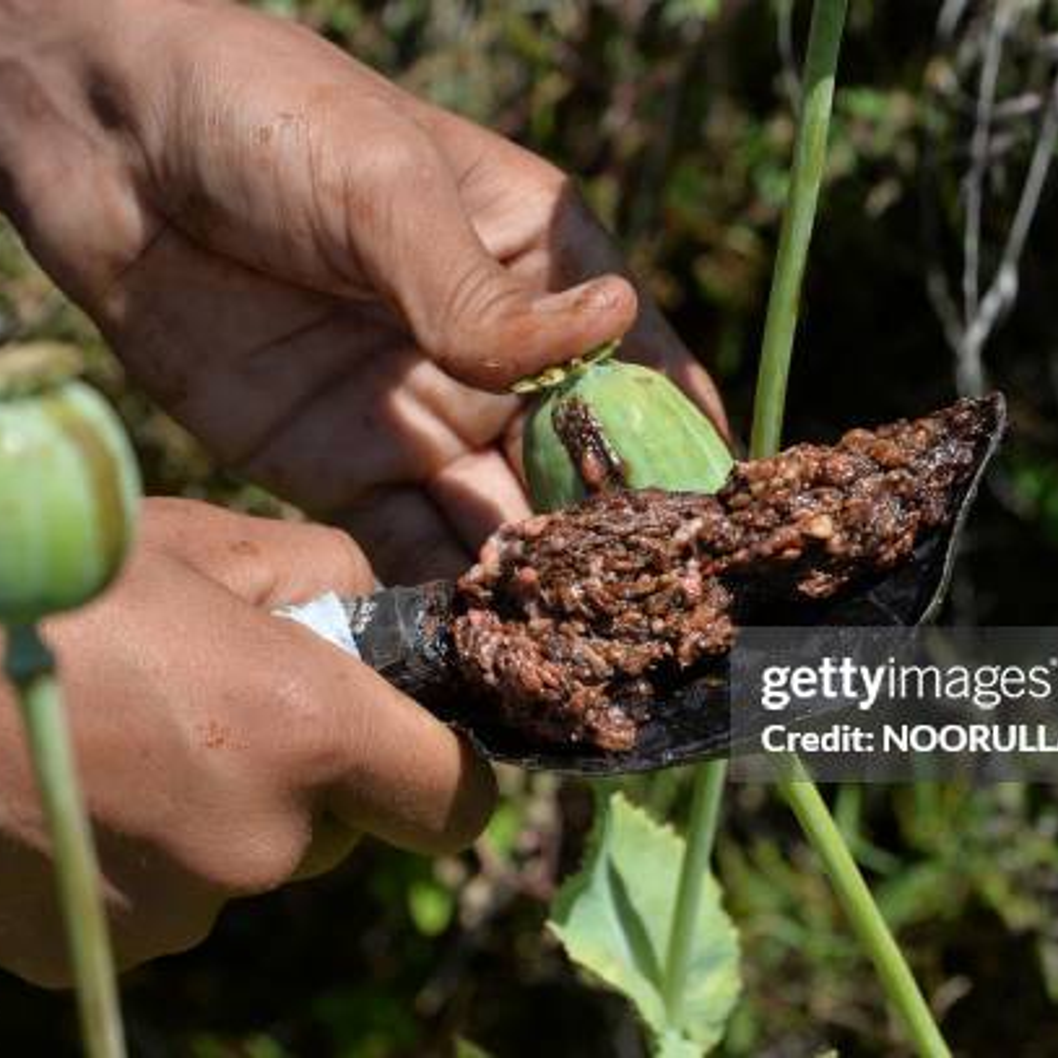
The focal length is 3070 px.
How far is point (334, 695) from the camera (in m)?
0.773
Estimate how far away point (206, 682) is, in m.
0.759
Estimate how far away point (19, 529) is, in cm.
52.8
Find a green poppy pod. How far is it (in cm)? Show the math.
Position in the image: (11, 487)
Opposite edges: (9, 349), (14, 622)
Apparent size = sqrt((14 - 9)^2 + (622 - 349)^2) = 273 px
Real size ≈ 4.7 cm
Depth = focal length * real size / apparent size = 3070 * 4.7 / 273 = 52.9 cm
